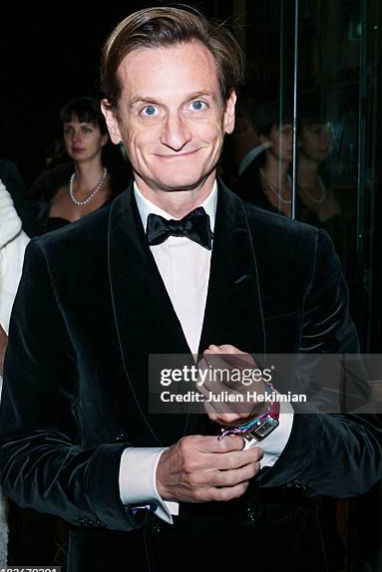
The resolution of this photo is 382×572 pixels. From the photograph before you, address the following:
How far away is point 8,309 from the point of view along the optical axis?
2415 millimetres

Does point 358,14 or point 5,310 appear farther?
point 358,14

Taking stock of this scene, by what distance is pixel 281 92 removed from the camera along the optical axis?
14.1 feet

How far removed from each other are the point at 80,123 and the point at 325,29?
135 centimetres

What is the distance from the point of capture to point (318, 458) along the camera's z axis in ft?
5.36

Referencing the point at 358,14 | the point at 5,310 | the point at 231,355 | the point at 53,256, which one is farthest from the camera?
the point at 358,14

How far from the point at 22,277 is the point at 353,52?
2.32 m

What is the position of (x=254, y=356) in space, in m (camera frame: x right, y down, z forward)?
(0.12, 0.13, 1.69)

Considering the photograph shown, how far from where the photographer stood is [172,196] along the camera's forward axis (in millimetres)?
1701

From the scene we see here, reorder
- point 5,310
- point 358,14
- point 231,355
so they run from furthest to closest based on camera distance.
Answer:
point 358,14
point 5,310
point 231,355

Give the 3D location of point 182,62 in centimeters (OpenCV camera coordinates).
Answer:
(-2, -39, 159)

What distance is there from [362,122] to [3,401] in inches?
76.7

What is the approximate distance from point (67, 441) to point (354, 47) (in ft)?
8.05

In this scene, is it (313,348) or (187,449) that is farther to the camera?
(313,348)

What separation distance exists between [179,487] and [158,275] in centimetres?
41

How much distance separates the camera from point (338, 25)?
391cm

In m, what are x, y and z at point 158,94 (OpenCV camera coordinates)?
(-0.06, -0.33, 1.58)

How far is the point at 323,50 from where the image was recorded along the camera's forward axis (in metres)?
4.03

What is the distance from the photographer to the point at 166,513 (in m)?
1.60

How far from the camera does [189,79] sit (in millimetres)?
1594

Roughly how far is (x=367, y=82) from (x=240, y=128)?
138cm

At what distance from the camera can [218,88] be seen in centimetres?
165

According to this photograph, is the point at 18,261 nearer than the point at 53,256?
No
